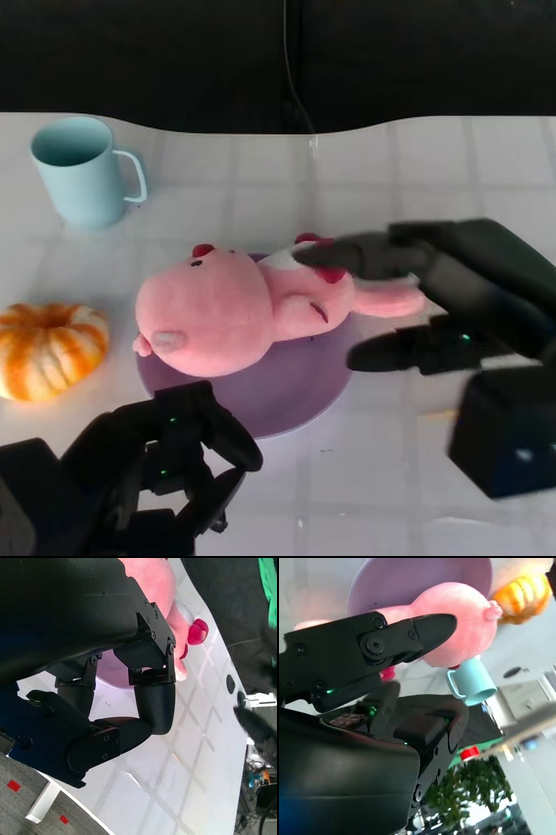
Query: How far is it from the cup located at [473, 680] over to point [527, 649]? (in cm)
Result: That's roughly 25.6 cm.
Query: I'm checking: the pumpkin located at [522, 594] further than 40 cm from the camera? Yes or no?
Result: no
Query: Next: the cup located at [473, 680] or the plate located at [413, 582], which is closer to the camera?
Result: Pretty sure it's the plate.
Query: Point [478, 584] vs point [376, 571]: how much deeper into the scene is the first? (in cm)
Result: I'd say 5.3 cm.
Query: What's the camera's distance to point [335, 587]? (in cm)
Result: 26.5 cm.
Query: Point [301, 567] — depth? (in cm)
Result: Approximately 23.5 cm.
Query: I need to know: is point [306, 591] over 55 cm from the camera? Yes or no?
Result: no
Query: i need the depth for point [453, 580]
(in cm)
Result: About 31.1 cm from the camera.
